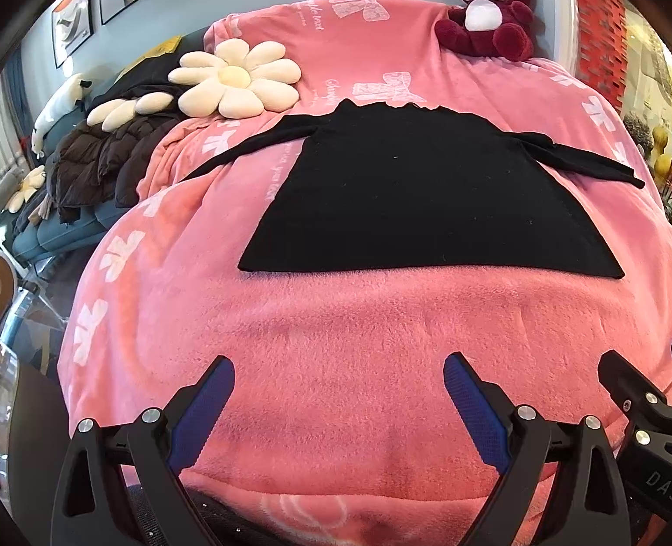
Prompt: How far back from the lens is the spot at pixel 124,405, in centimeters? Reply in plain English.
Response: Its depth is about 17.8 centimeters.

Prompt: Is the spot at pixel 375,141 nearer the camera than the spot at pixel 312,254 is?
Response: no

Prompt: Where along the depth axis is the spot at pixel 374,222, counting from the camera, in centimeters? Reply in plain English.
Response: It's about 24.3 centimeters away.

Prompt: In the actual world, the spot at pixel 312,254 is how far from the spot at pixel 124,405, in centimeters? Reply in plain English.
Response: I'd say 24.0 centimeters.

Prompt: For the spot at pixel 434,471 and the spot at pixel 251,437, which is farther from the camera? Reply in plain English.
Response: That would be the spot at pixel 251,437.

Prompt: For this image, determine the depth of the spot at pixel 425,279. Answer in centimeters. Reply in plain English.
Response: 20.2 centimeters.

